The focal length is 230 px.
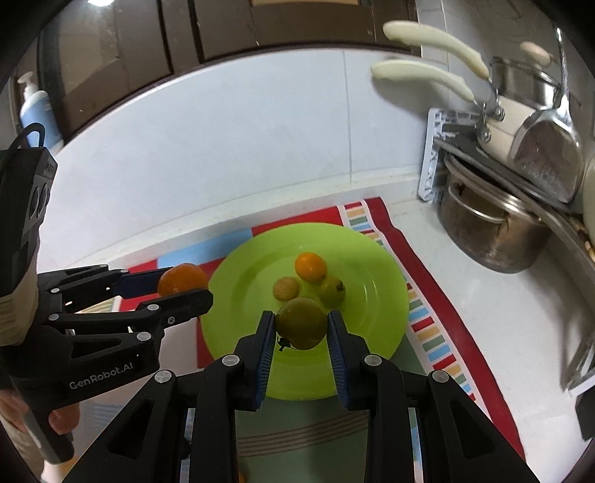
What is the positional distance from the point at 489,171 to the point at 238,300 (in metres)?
0.327

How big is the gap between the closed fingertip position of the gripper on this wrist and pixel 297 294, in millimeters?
109

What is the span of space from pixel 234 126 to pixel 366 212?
215mm

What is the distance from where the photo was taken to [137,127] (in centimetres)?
19.2

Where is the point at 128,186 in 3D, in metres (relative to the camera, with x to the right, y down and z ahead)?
(-0.236, -0.094, 0.237)

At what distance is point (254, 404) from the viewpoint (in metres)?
0.063

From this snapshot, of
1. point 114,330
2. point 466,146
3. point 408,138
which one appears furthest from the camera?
point 408,138

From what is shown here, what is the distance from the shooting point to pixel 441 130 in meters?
0.246

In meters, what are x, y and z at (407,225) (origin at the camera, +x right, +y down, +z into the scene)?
(0.160, -0.045, 0.315)

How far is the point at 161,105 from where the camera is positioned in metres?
0.186

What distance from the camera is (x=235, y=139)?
0.246 metres

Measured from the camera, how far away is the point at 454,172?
8.79 inches

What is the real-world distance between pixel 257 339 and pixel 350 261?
0.195 m

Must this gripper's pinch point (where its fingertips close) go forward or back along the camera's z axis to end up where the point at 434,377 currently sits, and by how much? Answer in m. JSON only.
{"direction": "back", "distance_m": 0.067}

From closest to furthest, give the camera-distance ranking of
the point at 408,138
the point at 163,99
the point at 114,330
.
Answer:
the point at 114,330, the point at 163,99, the point at 408,138

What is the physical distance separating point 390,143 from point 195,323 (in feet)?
1.187

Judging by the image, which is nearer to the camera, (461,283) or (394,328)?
(394,328)

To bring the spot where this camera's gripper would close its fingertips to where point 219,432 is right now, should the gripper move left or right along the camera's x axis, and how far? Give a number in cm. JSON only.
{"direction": "left", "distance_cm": 2.2}

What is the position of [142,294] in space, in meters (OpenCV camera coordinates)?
(-0.120, 0.030, 0.142)

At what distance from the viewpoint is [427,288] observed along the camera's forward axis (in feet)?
0.773

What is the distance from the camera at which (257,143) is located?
10.15 inches

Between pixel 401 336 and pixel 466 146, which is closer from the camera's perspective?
pixel 401 336

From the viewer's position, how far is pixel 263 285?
0.263 metres

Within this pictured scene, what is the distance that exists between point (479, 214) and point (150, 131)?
1.245 ft

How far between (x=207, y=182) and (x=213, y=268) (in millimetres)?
116

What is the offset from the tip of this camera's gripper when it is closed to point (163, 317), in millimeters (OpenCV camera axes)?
(-75, -4, -26)

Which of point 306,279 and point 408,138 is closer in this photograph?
point 306,279
